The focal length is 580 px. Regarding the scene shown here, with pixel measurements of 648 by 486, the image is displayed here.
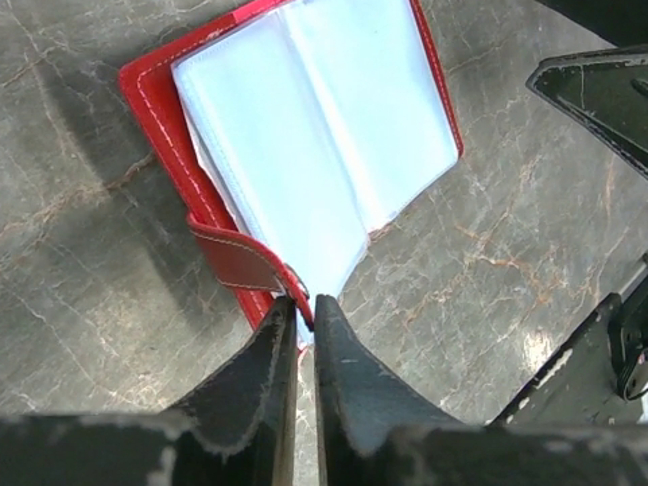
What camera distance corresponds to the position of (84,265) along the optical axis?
173mm

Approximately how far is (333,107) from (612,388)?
33.6 cm

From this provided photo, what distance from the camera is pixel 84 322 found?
0.174 m

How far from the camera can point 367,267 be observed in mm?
252

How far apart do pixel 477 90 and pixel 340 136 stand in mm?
116

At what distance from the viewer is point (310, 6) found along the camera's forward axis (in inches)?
8.04

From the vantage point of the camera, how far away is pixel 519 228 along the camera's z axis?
33.2 cm

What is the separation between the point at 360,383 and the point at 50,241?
0.117m

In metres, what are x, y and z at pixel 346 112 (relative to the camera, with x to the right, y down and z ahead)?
(0.008, -0.049, 0.218)

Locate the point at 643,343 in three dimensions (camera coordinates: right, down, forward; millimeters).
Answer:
(236, 75, 434)

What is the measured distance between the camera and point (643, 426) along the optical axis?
0.112 feet

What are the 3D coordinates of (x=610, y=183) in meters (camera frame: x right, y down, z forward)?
(0.199, -0.041, 0.406)

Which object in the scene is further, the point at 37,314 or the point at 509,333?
the point at 509,333

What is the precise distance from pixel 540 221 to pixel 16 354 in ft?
0.941

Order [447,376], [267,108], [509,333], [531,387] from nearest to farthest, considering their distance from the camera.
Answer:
[267,108]
[447,376]
[509,333]
[531,387]

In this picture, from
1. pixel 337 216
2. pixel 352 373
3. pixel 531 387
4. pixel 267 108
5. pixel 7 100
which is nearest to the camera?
pixel 352 373

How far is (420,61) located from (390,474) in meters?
0.229

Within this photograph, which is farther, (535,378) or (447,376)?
(535,378)

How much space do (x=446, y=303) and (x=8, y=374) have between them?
0.199 meters

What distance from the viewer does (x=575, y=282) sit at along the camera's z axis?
38.2 cm

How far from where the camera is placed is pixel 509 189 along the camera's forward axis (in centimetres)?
32.2

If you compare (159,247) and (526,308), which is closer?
(159,247)

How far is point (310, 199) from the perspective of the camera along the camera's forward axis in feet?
0.637
